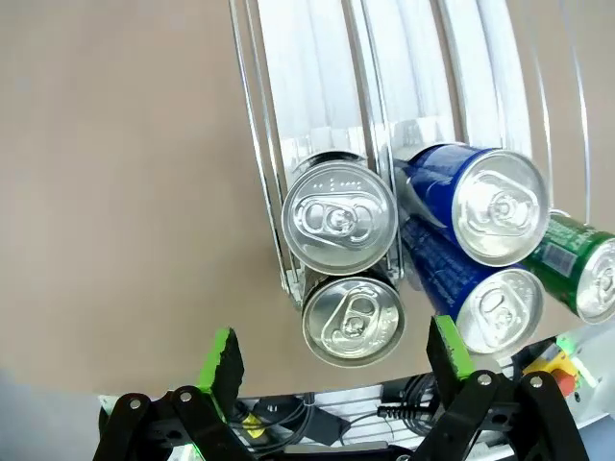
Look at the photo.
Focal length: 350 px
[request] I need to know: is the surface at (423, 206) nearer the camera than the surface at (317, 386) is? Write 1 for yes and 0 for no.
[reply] 1
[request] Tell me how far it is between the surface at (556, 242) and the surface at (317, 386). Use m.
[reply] 0.259 meters
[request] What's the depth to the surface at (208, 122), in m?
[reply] 0.267 meters
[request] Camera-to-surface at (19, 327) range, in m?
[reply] 0.335 meters
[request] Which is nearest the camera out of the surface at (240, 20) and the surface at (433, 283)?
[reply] The surface at (433, 283)
